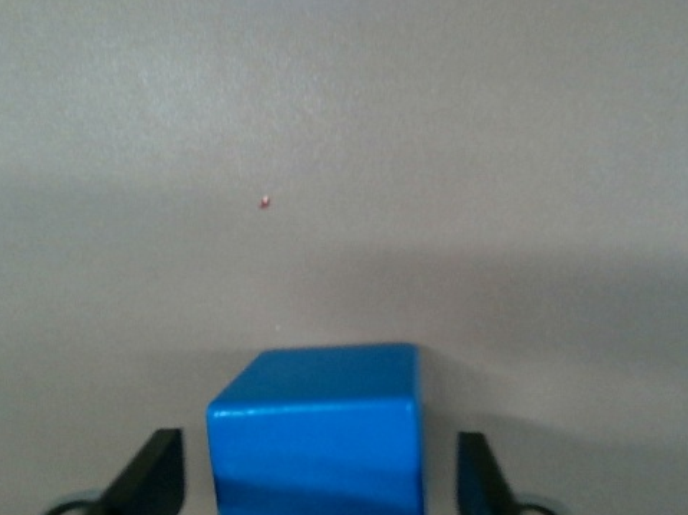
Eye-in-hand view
Q: whats the distance to the blue block near (x=316, y=432) from the gripper fingers
Answer in cm.
A: Measured from the fingertips, the blue block near (x=316, y=432) is 4.3 cm away.
